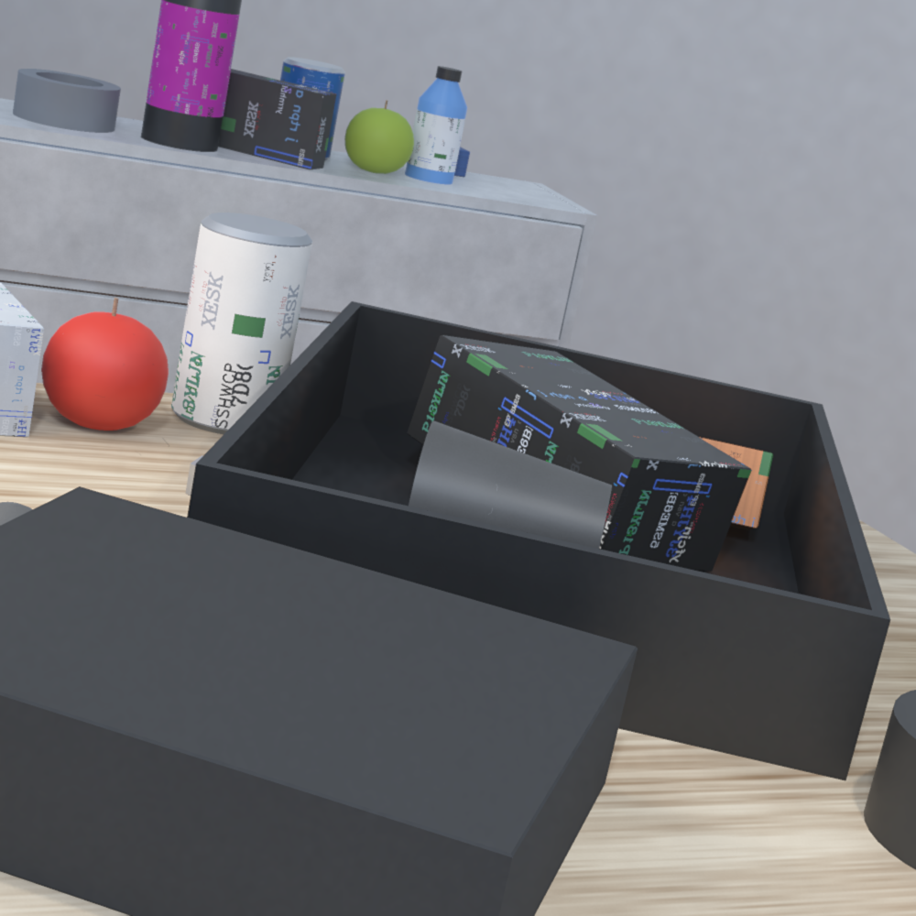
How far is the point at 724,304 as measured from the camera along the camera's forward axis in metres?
3.410

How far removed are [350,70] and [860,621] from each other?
3.020 m

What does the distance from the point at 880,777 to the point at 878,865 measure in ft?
0.133

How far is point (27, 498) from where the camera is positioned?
0.954 metres

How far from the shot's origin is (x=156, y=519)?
2.555 feet

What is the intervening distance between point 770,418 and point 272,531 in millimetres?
457

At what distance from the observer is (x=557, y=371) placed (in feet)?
3.621

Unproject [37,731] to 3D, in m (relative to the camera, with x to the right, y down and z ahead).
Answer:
(-0.131, 0.085, 0.596)

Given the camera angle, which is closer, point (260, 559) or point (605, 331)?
point (260, 559)

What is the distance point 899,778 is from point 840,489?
0.850 feet

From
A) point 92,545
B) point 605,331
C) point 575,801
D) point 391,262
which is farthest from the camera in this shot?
point 605,331

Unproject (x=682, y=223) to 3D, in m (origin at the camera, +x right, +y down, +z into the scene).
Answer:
(0.403, -0.419, 3.422)

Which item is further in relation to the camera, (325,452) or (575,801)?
(325,452)

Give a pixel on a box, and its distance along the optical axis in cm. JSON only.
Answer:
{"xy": [593, 438], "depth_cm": 99.7}

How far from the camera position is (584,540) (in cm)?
90.4

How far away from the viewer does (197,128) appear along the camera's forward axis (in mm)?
2139

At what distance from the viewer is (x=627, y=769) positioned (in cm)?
78.3

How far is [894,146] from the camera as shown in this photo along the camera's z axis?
322.7 cm
